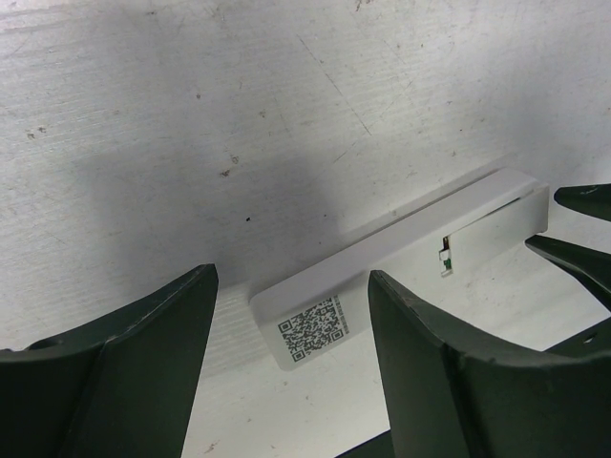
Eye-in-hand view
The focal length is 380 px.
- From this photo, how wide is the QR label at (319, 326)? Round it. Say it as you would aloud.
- Three centimetres
